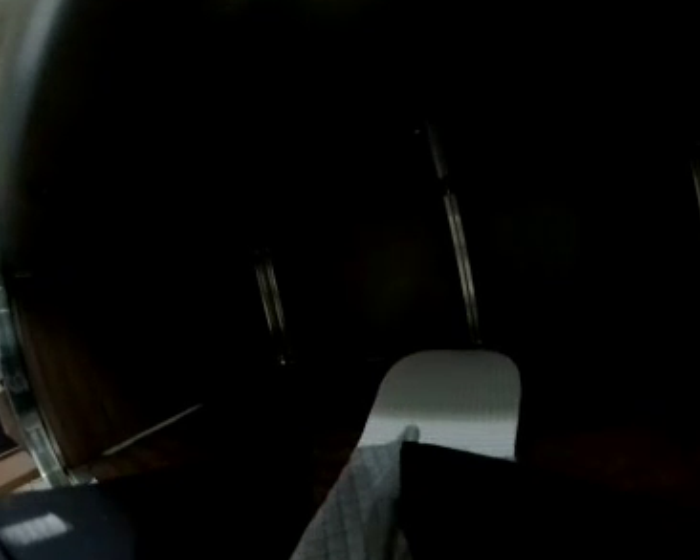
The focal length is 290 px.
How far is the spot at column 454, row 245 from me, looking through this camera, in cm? Estimated at 39.7 centimeters.
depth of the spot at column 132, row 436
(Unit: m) That's 0.290 meters.
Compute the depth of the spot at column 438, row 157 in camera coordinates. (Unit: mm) Looks like 388 millimeters.
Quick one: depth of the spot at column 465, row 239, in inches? Around 15.3 inches.
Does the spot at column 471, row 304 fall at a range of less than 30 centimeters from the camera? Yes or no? No
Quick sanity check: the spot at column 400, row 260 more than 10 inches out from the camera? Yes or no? Yes
